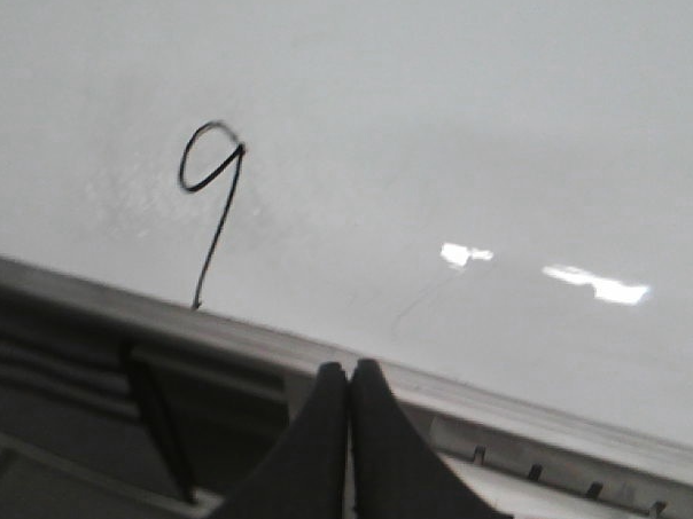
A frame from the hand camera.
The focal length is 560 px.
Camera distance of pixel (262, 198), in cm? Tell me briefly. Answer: I'd estimate 33.0 centimetres.
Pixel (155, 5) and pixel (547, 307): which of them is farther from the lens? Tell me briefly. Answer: The more distant is pixel (155, 5).
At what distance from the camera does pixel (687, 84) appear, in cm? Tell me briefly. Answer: Around 26.0 centimetres.
